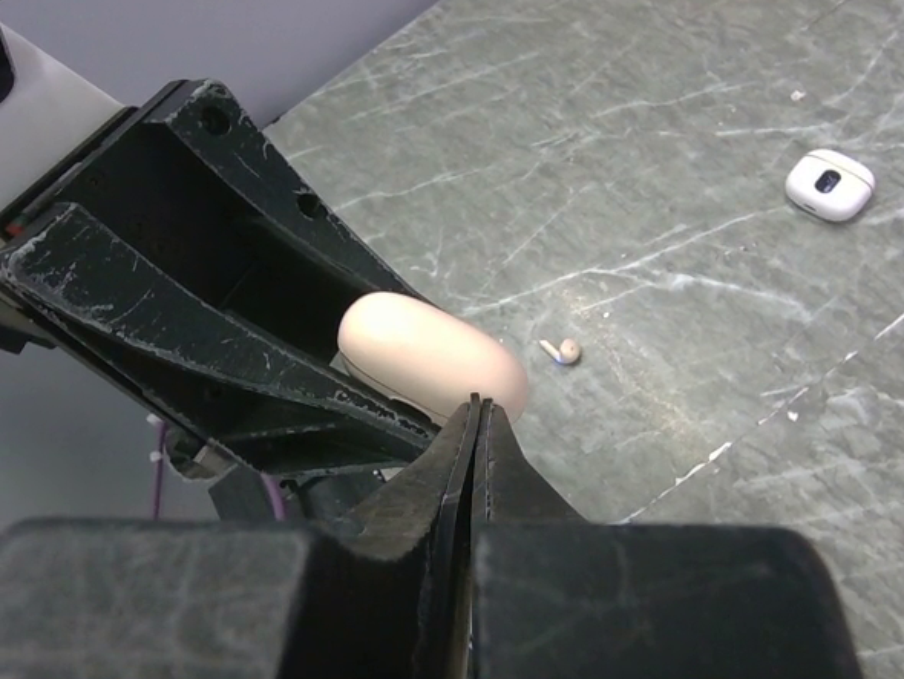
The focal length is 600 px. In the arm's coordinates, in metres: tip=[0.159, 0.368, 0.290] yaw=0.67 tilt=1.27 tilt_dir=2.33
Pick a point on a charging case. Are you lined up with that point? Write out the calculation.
Charging case: at (832, 186)
Where the gripper would land if lowered straight down: (610, 524)
Offset right in the picture ≈ 0.169 m
Offset up in the picture ≈ 0.220 m
Picture right, in the arm's axes = (cos(yaw), sin(yaw)) = (cos(0.67), sin(0.67)) = (0.784, 0.621)
Picture up, in the arm's axes = (-sin(yaw), cos(yaw)) = (-0.621, 0.784)
Move = offset right × picture right + offset up × picture up = 0.169 × (0.784, 0.621) + 0.220 × (-0.621, 0.784) = (-0.004, 0.277) m
New position = tip + move = (0.159, 0.368) + (-0.004, 0.277) = (0.155, 0.645) m
Distance to move = √((-0.004)² + 0.277²) = 0.277 m
Lined up (within 0.02 m)? 0.277 ≥ 0.02, so no
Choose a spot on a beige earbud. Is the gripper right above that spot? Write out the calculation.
Beige earbud: at (567, 354)
Where the gripper would land if lowered straight down: (610, 524)
Offset right in the picture ≈ -0.022 m
Offset up in the picture ≈ 0.117 m
Picture right, in the arm's axes = (cos(yaw), sin(yaw)) = (cos(0.67), sin(0.67)) = (0.784, 0.621)
Picture up, in the arm's axes = (-sin(yaw), cos(yaw)) = (-0.621, 0.784)
Move = offset right × picture right + offset up × picture up = -0.022 × (0.784, 0.621) + 0.117 × (-0.621, 0.784) = (-0.090, 0.078) m
New position = tip + move = (0.159, 0.368) + (-0.090, 0.078) = (0.069, 0.446) m
Distance to move = √((-0.090)² + 0.078²) = 0.119 m
Lined up (within 0.02 m)? 0.119 ≥ 0.02, so no
